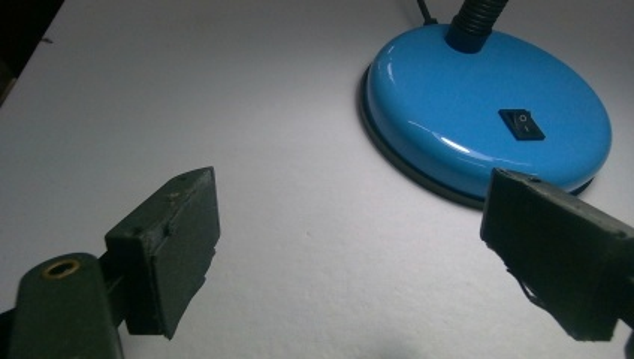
(1) Could you figure out which of the glossy blue lamp at pixel (x=486, y=120) and the spot at pixel (x=356, y=314) is farther away?
Solution: the glossy blue lamp at pixel (x=486, y=120)
(2) Which one is less deep in the scene, the spot at pixel (x=126, y=195) or the spot at pixel (x=353, y=329)?
Solution: the spot at pixel (x=353, y=329)
(3) From where this photo was taken, how far away is the spot at pixel (x=416, y=175)?
Solution: 0.163 metres
(4) What is the depth value of the spot at pixel (x=202, y=89)?
Solution: 0.193 metres
(5) How far back from the lens is the spot at pixel (x=440, y=17)?
Solution: 0.272 metres
(6) What's the distance to the spot at pixel (x=462, y=159) from the camera position?
Solution: 0.152 metres
(7) Can you estimate how far the spot at pixel (x=356, y=314) is from the glossy blue lamp at pixel (x=486, y=120)?
Solution: 0.116 metres
